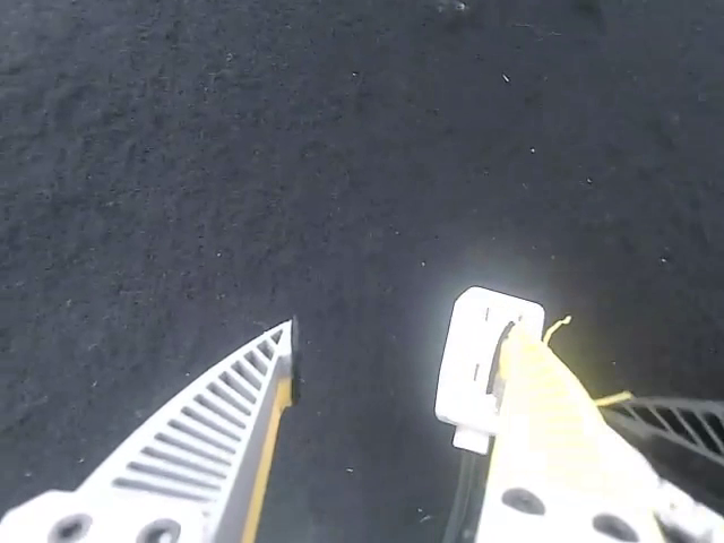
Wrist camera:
Guess how far point (x=217, y=85) is from the lens. (in cm)
Answer:
23.3
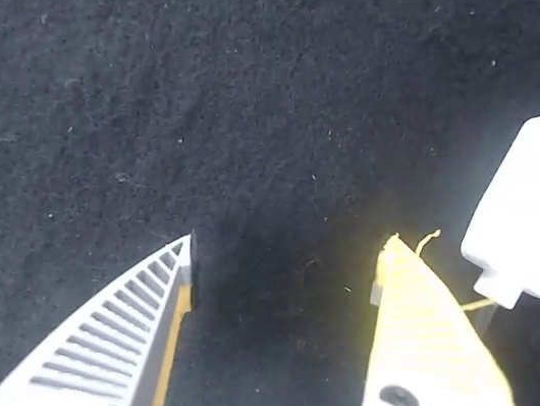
Guess how far point (x=194, y=151) is from the lens. (in cm)
Answer:
13.7
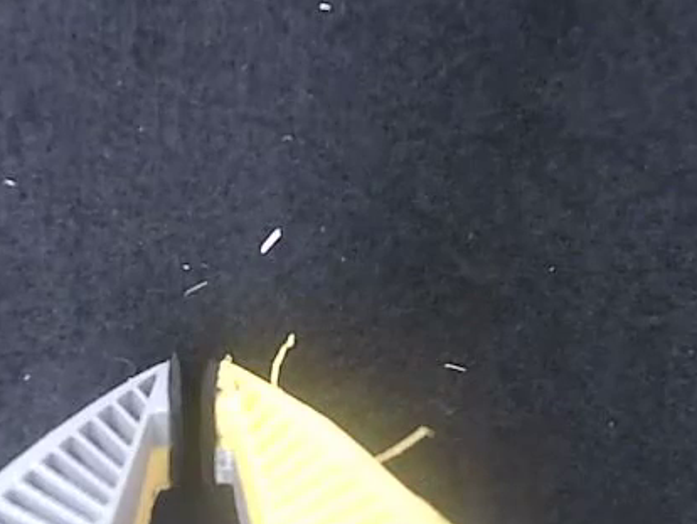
Guess how far point (x=78, y=17) is from the lens. (in cm)
Answer:
12.7
